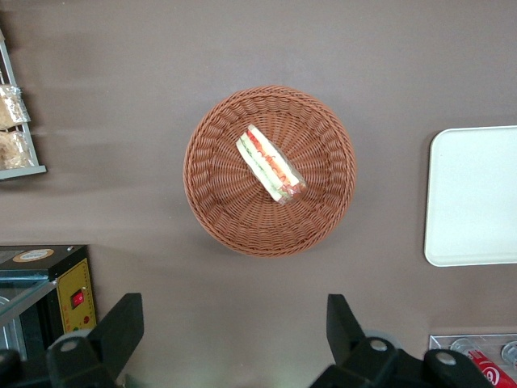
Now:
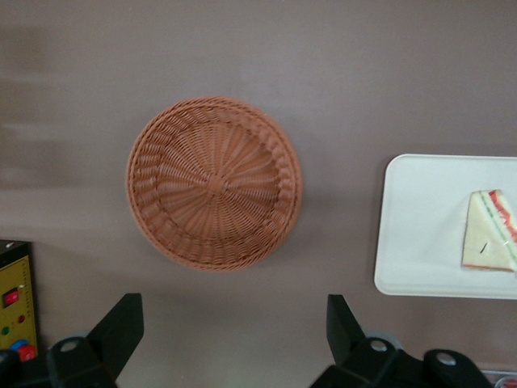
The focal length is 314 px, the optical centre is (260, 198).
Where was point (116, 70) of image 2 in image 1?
[164, 69]
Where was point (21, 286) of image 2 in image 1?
[83, 288]
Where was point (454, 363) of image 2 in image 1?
on the gripper
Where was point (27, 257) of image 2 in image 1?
[85, 259]
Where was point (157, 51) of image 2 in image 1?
[203, 47]
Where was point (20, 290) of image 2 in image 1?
[83, 292]
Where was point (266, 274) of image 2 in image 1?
[319, 257]
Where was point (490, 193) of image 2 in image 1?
out of view
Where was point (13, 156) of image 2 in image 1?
[66, 161]
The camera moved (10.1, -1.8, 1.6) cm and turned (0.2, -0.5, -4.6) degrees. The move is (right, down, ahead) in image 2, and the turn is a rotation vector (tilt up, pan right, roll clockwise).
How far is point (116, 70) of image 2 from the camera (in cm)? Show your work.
In image 1: (164, 69)
Lens distortion: small
With the camera's turn undone = (164, 69) rotated by (-0.2, 0.5, 4.6) degrees = (178, 63)
Parallax in x = 178 - 116 = 62 px
Pixels from centre = 178 - 260 = -82 px
Depth = (focal length · move right - pixels from centre · move ahead) / parallax = (314 · 10.1 - (-82) · 1.6) / 62 = (3171.4 - (-131.2)) / 62 = 3302.6 / 62 = 53.3 cm
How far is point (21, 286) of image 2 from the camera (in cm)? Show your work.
In image 1: (83, 288)
Lens distortion: small
With the camera's turn undone = (83, 288) rotated by (-0.2, 0.5, 4.6) degrees = (80, 274)
Parallax in x = 80 - 21 = 59 px
Pixels from centre = 80 - 260 = -180 px
Depth = (focal length · move right - pixels from centre · move ahead) / parallax = (314 · 10.1 - (-180) · 1.6) / 59 = (3171.4 - (-288)) / 59 = 3459.4 / 59 = 58.6 cm
